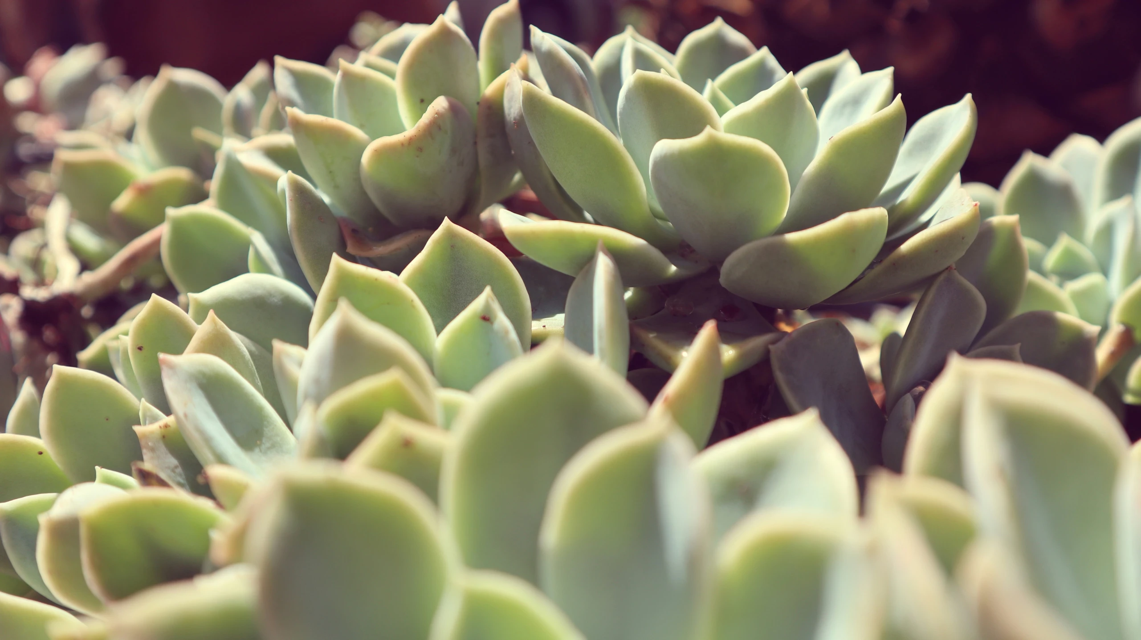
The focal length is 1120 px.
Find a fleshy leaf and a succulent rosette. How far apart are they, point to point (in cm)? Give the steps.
Fleshy leaf: at (530, 435), depth ≈ 16.1 cm
Succulent rosette: at (737, 171), depth ≈ 20.6 cm
Offset across the image ≈ 5.7 cm
Depth offset = 20.6 − 16.1 = 4.5 cm
Distance = √(offset across the image² + depth offset²) = √(5.7² + 4.5²) = 7.3 cm
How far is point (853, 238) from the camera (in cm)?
20.4
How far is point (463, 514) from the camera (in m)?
0.161
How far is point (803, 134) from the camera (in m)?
0.230
